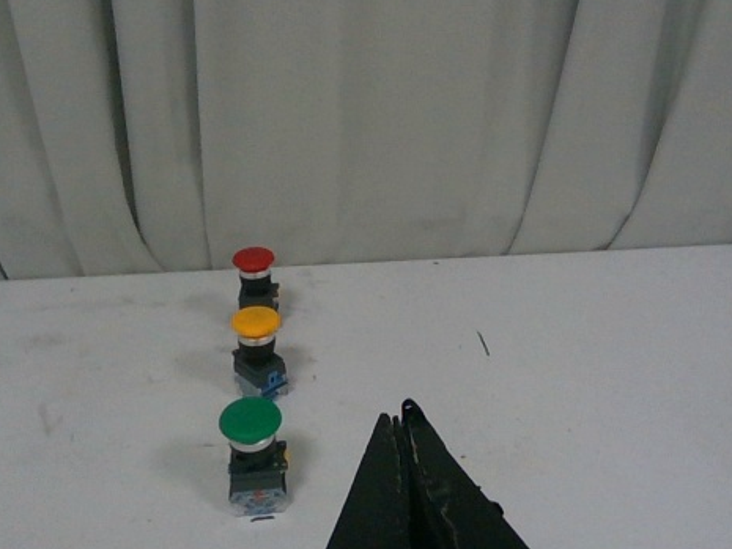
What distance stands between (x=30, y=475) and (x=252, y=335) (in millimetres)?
187

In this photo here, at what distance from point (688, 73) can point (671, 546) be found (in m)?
0.434

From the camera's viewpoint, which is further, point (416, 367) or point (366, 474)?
point (416, 367)

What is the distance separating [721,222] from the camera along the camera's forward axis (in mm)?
731

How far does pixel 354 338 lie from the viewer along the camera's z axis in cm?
58.1

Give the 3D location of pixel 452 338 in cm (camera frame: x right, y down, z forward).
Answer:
(7.9, 5.9, 58.2)

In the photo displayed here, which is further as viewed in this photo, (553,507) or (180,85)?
(180,85)

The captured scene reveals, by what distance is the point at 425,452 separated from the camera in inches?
3.37

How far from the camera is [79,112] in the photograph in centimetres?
55.4

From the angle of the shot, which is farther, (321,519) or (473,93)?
(473,93)

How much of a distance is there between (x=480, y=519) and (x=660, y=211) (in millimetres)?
712

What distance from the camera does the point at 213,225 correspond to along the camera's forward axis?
64.6 cm

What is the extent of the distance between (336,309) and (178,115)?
0.782 feet

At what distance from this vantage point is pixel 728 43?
59.9 centimetres

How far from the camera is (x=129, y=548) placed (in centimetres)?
37.9

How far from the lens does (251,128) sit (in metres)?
0.586

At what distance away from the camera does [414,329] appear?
596 mm

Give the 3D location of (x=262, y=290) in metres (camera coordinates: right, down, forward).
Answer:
(-0.094, 0.014, 0.563)

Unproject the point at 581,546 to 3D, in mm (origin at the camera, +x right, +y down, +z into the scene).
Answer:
(133, 169, 393)

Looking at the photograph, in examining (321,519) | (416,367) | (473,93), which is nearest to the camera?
(321,519)

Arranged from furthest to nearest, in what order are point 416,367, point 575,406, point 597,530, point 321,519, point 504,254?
point 504,254 → point 416,367 → point 575,406 → point 597,530 → point 321,519

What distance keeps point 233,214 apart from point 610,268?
1.348 feet

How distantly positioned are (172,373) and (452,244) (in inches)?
13.31
